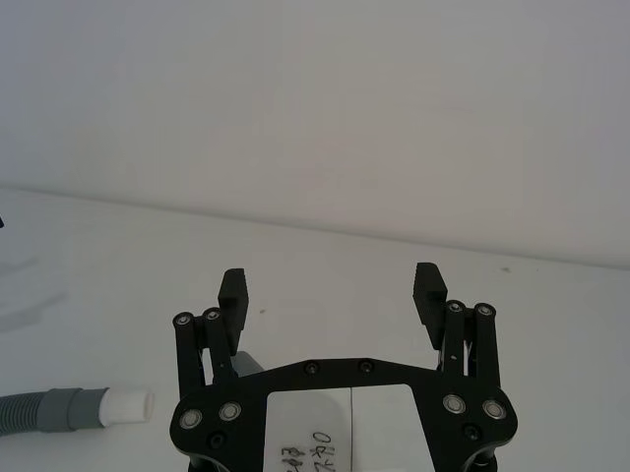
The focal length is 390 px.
the spot at x=114, y=419 depth estimate: 24.9 centimeters.
line length the spot at x=370, y=308 to the spot at x=601, y=104: 27.7 centimeters.
the spot at x=316, y=77 depth estimate: 37.6 centimeters.
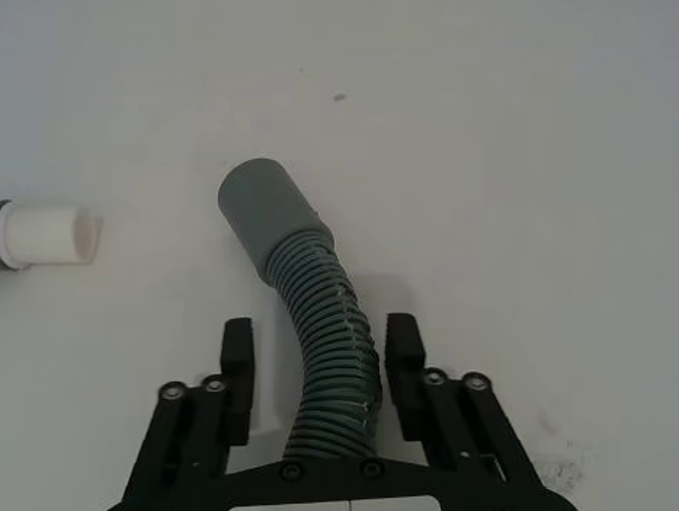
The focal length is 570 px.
the spot at x=103, y=277 depth estimate: 20.0 centimeters.
line length the spot at x=567, y=102 to the spot at x=272, y=236: 14.3 centimeters.
the spot at x=480, y=454 depth estimate: 13.3 centimeters.
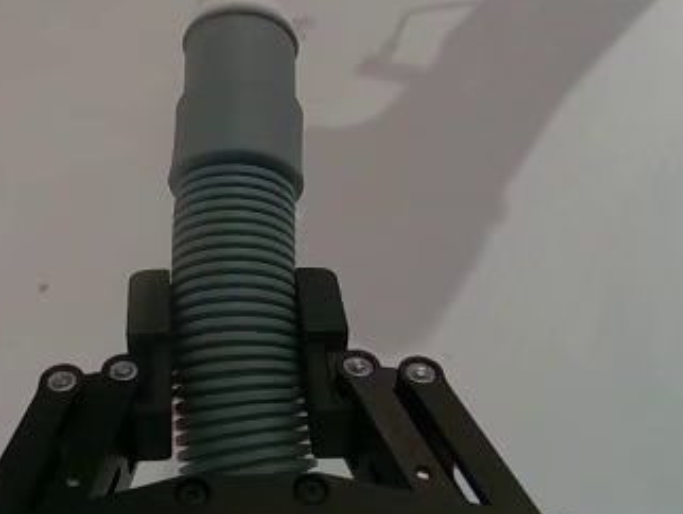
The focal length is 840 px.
the spot at x=476, y=196 depth estimate: 36.3 centimeters.
line length the spot at x=54, y=234 to the spot at x=476, y=196: 19.5 centimeters.
the spot at x=115, y=185 depth estimate: 40.1 centimeters.
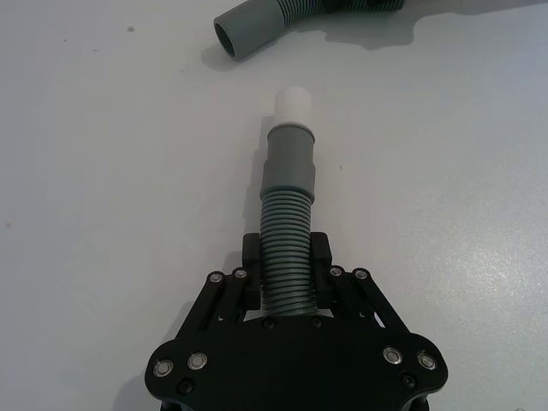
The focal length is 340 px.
the spot at x=238, y=356 depth estimate: 9.9 centimeters.
line length the spot at x=158, y=336 to the spot at x=238, y=356: 5.5 centimeters.
the spot at x=228, y=52 depth estimate: 22.6 centimeters.
